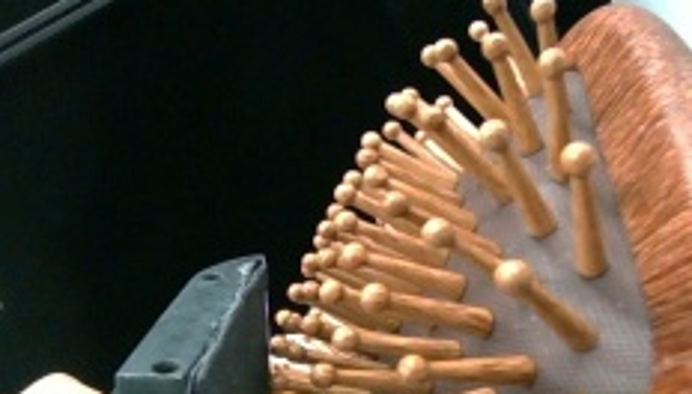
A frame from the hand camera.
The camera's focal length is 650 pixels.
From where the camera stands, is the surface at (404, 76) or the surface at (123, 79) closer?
The surface at (123, 79).
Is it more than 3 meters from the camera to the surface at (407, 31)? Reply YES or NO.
NO.
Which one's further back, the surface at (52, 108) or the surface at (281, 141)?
The surface at (281, 141).
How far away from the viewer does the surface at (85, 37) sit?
~1.20 meters.
